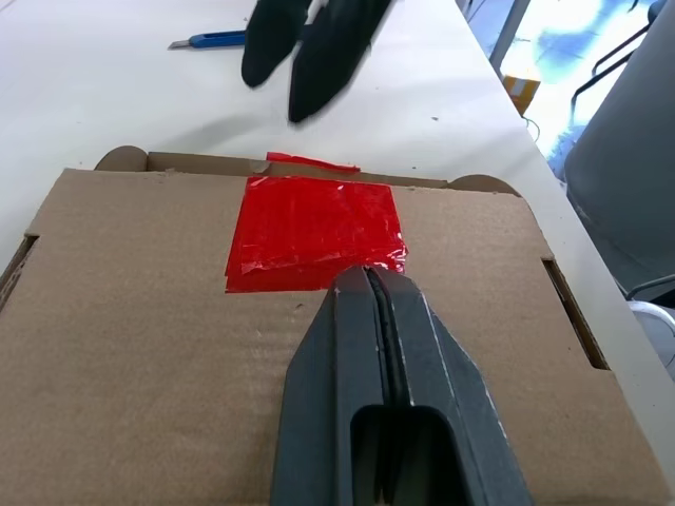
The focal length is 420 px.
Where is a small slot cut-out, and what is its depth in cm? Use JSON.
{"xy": [592, 350], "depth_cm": 10.7}
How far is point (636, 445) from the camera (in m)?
0.089
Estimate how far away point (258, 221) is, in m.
0.119
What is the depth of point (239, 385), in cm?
8.7
